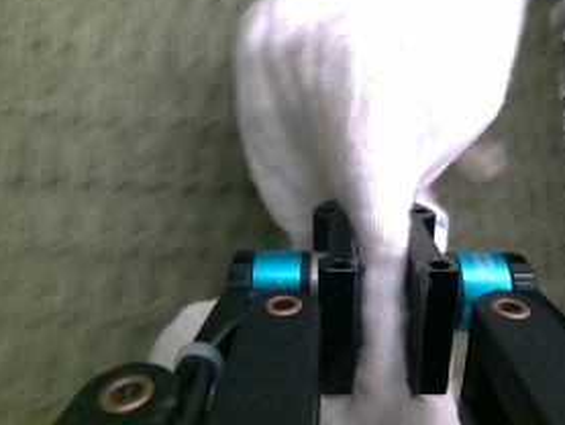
Q: how far away is the spot at pixel x=223, y=166 from the camera in this shot
1: 98 mm
2: 163 mm
3: 36 mm
4: 59 mm
A: 2
Q: What's the 3D distance the spot at pixel x=78, y=262 to the spot at pixel x=245, y=211?
1: 56 mm
2: 100 mm
A: 1
Q: Which is the more faraway one, the spot at pixel x=245, y=211 or the spot at pixel x=298, y=350?
1: the spot at pixel x=245, y=211
2: the spot at pixel x=298, y=350
A: 1
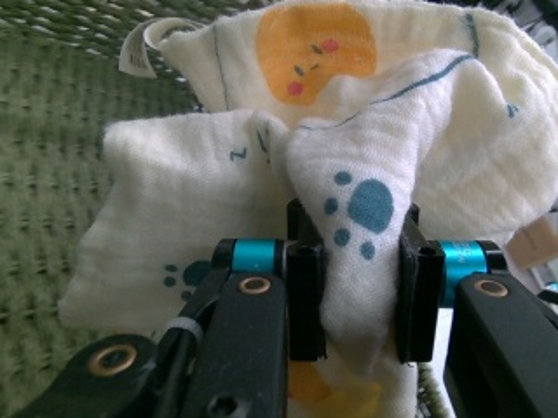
Q: how far away is the printed cloth at x=361, y=175 from the camera in this shot
1: 179 mm
2: 84 mm
A: 2
Q: What's the 3D distance the printed cloth at x=361, y=175 to the spot at pixel x=508, y=143?
1: 21 mm
2: 85 mm
3: 43 mm
A: 3
Q: Which is the more faraway one, the spot at pixel x=274, y=176 or the spot at pixel x=478, y=244?
1: the spot at pixel x=274, y=176
2: the spot at pixel x=478, y=244
A: 1
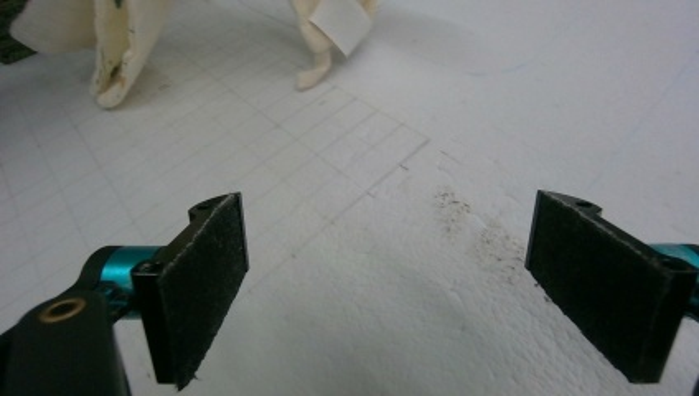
Q: how far away is the spot at pixel x=338, y=149 from the camera in this shot
1: 201 mm
2: 1547 mm
3: 397 mm
4: 783 mm
A: 1
Q: What's the 3D distance the spot at pixel x=40, y=58 to the spot at pixel x=511, y=271?
1: 202 mm
2: 424 mm
3: 97 mm
4: 46 mm
A: 2
Q: Which is the more faraway one, the spot at pixel x=40, y=58 or the cloth at x=124, y=42?
1: the spot at pixel x=40, y=58
2: the cloth at x=124, y=42
A: 1
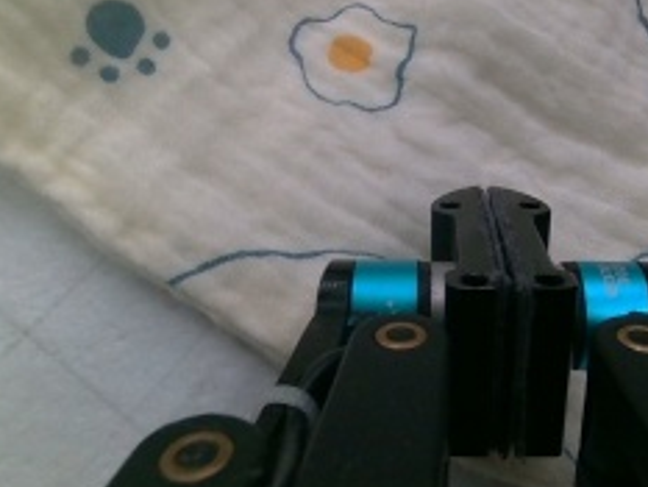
Q: how far away is the cloth at x=254, y=87 from the camera in this shot
1: 54 mm
2: 110 mm
3: 460 mm
4: 225 mm
A: 2
Q: What's the 3D distance the cloth at x=254, y=87 to the spot at pixel x=196, y=313?
1: 7 mm
2: 23 mm
3: 12 mm
4: 41 mm
A: 4
Q: Which is the more faraway one, the spot at pixel x=143, y=98 or the spot at pixel x=368, y=438?
1: the spot at pixel x=143, y=98
2: the spot at pixel x=368, y=438
A: 1
